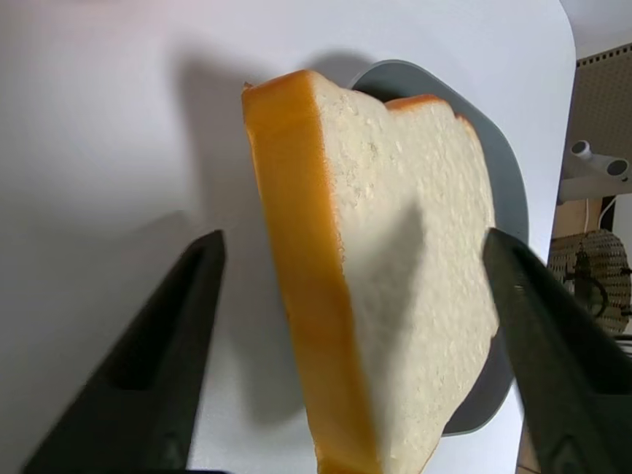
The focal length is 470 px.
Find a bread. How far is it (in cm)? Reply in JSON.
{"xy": [374, 177], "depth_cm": 12.2}
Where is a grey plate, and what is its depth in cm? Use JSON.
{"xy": [393, 79], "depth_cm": 17.0}
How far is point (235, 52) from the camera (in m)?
0.156
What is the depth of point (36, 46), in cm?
11.6
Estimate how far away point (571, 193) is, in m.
1.015
